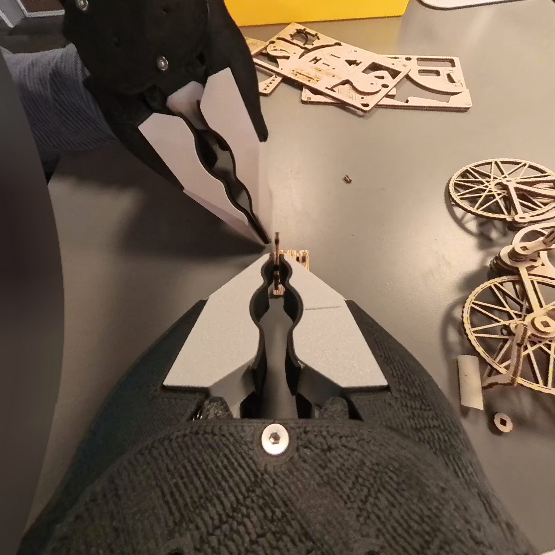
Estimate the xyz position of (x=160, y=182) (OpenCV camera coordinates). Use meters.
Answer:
(-0.105, -0.085, 0.209)

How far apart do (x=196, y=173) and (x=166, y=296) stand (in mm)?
86

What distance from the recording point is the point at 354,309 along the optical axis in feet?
0.300

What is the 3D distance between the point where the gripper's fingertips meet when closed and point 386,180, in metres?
0.125

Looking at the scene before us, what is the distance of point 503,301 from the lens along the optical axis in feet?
0.456

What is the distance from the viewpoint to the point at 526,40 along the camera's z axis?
0.272 metres

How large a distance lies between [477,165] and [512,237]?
0.068 meters

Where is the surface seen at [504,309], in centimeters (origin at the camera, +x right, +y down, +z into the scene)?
(13.3, 1.9, 13.7)

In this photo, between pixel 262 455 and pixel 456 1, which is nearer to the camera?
pixel 262 455

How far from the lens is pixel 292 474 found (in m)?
0.045

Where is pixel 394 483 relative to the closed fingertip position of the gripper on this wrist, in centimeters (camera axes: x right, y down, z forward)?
(2.2, 5.2, -10.9)

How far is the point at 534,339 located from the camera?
0.126 m

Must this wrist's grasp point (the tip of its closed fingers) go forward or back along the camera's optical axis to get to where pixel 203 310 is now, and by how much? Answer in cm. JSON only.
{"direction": "back", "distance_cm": 6.2}

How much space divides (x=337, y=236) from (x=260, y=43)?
283mm

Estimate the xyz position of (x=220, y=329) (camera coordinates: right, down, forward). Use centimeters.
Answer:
(-2.0, 1.9, 8.3)

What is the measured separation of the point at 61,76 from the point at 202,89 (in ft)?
0.416

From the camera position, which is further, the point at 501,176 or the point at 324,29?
the point at 324,29

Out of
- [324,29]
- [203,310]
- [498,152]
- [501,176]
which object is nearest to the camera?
[203,310]

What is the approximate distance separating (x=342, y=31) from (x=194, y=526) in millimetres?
449

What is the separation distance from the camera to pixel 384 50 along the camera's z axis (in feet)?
0.906

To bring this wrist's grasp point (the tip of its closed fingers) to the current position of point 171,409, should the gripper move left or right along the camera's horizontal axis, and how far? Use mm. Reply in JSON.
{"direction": "left", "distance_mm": 27}

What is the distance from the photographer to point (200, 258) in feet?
0.580

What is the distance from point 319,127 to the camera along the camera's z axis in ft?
0.750

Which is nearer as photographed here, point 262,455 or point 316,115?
point 262,455

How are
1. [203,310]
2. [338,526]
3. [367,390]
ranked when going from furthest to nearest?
[203,310]
[367,390]
[338,526]

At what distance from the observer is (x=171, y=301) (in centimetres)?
16.4

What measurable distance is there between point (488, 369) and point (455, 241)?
3.53 inches
